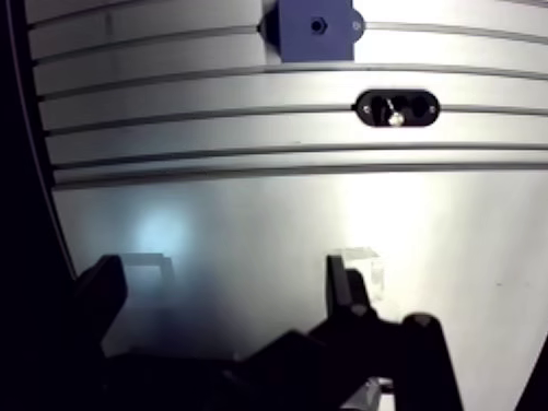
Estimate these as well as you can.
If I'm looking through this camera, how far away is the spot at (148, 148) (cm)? 51.9 cm.
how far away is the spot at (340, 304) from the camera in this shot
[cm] 12.9 cm.
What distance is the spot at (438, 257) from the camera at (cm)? 55.9 cm.
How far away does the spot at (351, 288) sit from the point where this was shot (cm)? 14.3 cm.
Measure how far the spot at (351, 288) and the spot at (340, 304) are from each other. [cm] 1.6 cm.
